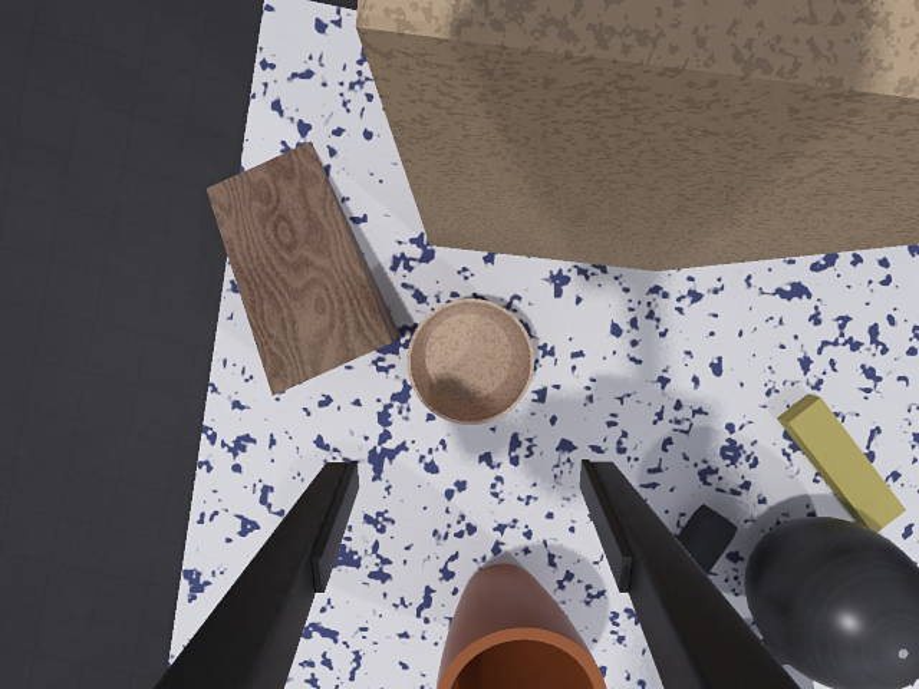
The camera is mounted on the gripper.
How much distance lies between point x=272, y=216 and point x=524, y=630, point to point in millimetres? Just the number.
208

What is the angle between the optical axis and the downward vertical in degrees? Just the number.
6

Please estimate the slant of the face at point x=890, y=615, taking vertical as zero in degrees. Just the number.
67

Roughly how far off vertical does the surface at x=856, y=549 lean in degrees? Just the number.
26

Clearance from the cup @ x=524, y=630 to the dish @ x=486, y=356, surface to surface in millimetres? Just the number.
74

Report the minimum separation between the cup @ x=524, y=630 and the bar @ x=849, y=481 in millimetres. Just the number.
145

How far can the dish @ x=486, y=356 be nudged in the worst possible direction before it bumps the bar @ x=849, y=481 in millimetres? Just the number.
134

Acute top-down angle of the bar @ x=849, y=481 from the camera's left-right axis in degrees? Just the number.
51

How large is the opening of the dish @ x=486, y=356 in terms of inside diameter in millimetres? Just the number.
55

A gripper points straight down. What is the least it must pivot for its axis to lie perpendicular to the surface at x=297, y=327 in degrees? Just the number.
22

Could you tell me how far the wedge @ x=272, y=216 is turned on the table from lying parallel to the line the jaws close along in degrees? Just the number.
66

